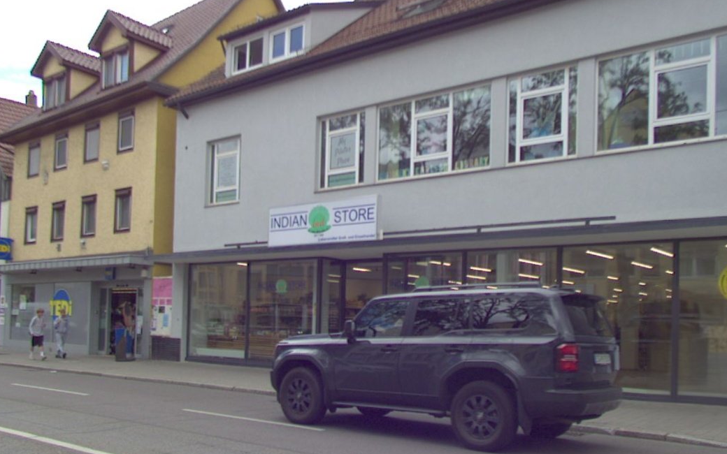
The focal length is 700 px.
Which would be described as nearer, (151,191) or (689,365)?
(689,365)

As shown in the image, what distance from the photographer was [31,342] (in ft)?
73.2

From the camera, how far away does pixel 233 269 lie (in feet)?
75.0

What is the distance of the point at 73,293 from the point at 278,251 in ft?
40.2

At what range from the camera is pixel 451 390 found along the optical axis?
26.6 ft

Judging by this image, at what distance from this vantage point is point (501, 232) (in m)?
14.9

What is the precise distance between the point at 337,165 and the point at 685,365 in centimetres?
1232

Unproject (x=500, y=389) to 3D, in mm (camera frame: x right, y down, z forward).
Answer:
(1527, 1758, 7688)

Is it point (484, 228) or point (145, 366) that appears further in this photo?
point (145, 366)

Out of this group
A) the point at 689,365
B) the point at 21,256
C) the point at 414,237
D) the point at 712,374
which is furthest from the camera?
the point at 21,256

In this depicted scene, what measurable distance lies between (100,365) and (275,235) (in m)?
8.10

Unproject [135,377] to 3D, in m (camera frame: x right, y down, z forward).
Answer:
(-5.80, 3.72, 17.32)

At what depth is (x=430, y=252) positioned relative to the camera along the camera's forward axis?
16040mm

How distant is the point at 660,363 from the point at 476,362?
6.47 feet

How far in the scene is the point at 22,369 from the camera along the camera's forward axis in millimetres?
20386

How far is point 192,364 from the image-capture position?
20787 millimetres

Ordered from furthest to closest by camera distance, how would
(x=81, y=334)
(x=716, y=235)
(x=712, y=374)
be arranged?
(x=81, y=334)
(x=716, y=235)
(x=712, y=374)

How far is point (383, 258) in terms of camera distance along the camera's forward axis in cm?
1761

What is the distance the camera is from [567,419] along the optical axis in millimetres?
7426

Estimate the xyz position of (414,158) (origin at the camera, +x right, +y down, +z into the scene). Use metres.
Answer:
(1.18, -1.52, 16.65)

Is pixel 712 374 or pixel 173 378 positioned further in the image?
pixel 173 378

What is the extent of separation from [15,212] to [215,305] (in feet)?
40.6

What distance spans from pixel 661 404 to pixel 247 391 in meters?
9.53
